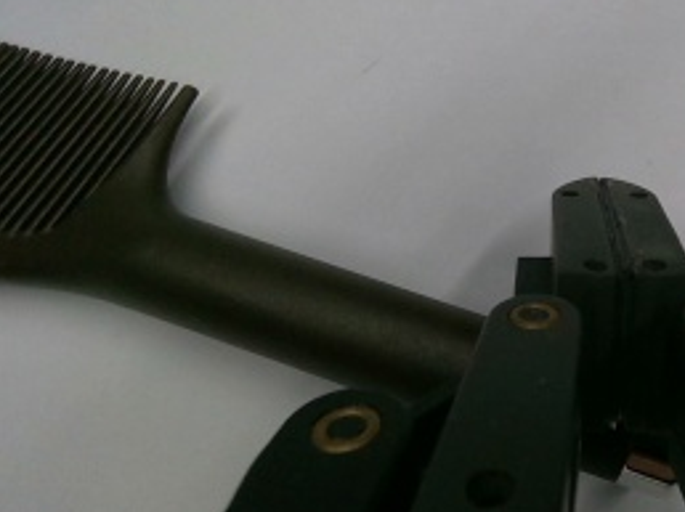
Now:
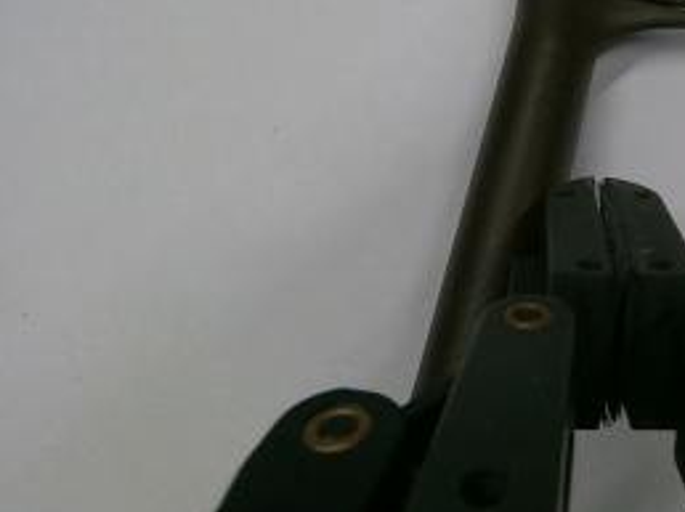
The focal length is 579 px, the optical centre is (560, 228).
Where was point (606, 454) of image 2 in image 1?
out of view
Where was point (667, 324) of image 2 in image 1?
on the gripper
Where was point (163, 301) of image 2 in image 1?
out of view
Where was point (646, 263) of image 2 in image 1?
on the gripper
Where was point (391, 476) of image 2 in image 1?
on the gripper
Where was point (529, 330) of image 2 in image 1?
on the gripper
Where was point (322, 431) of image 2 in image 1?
on the gripper
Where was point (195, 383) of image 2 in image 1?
out of view
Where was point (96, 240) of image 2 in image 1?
out of view
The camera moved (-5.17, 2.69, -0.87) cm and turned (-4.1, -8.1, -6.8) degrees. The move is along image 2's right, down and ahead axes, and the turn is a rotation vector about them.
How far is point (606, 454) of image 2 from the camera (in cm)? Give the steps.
Match in image 1: out of view, so can't triangulate
Estimated depth ≈ 10.7 cm
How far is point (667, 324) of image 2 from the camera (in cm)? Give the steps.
Match in image 1: it moves with the camera, so can't triangulate
Estimated depth ≈ 7.7 cm
